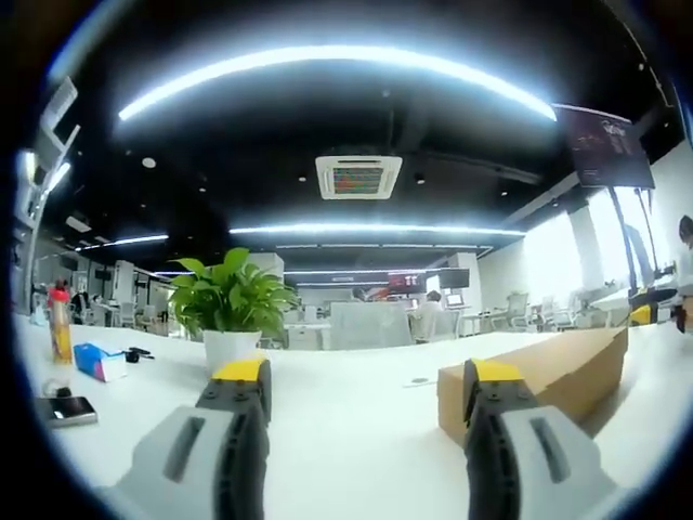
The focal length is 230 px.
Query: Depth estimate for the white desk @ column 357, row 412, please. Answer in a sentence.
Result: The estimated depth of the white desk @ column 357, row 412 from the camera is 0.333 metres.
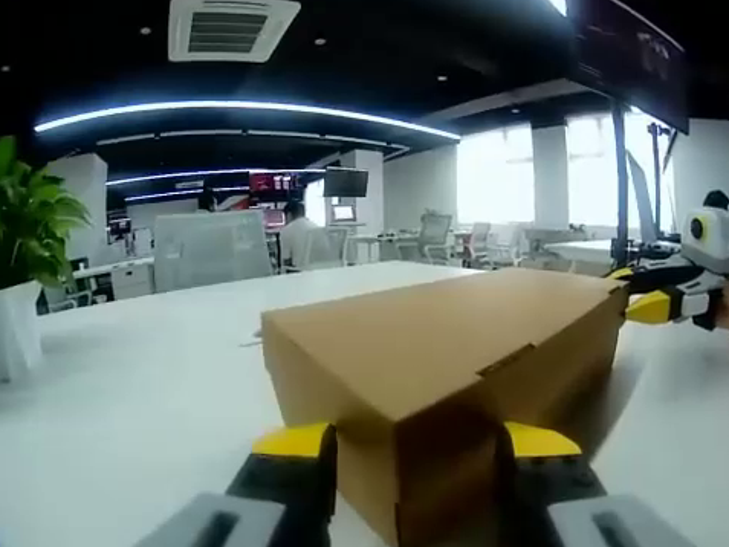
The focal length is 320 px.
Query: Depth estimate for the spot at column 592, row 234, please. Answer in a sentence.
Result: The estimated depth of the spot at column 592, row 234 from the camera is 3.617 metres.
